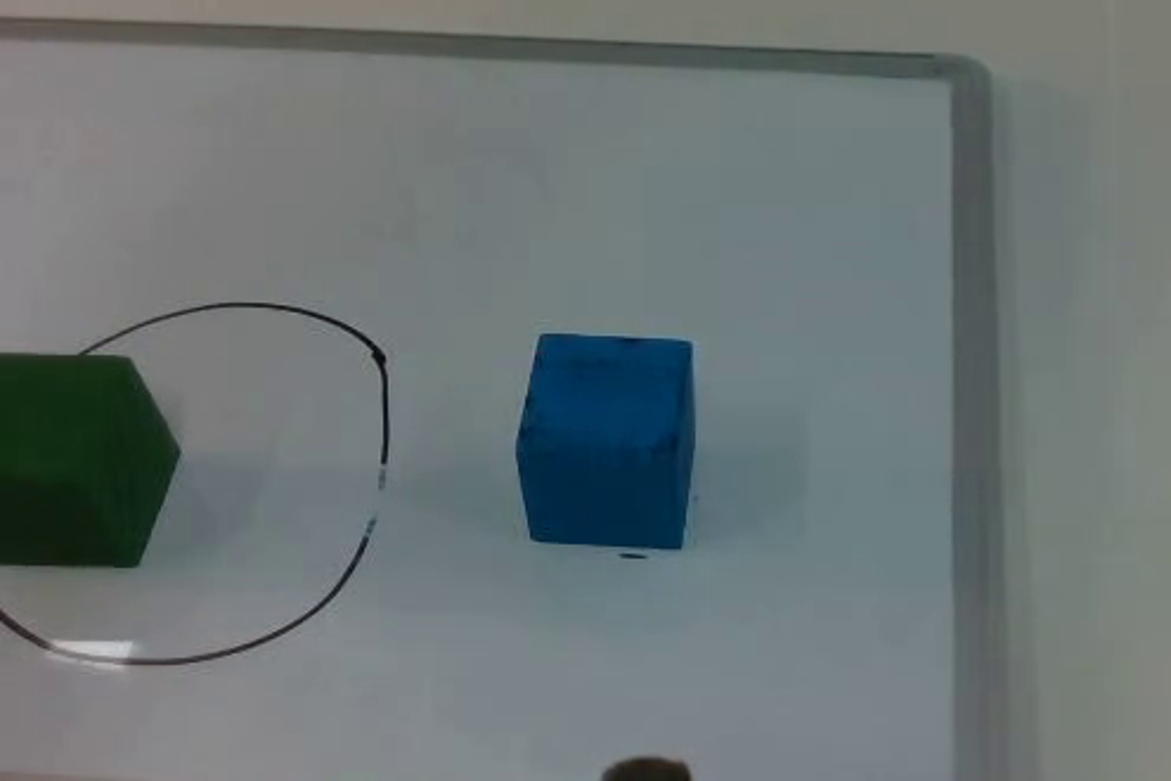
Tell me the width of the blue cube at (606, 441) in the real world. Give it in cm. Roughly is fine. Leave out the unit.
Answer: 5
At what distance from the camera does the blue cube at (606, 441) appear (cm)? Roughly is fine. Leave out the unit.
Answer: 43
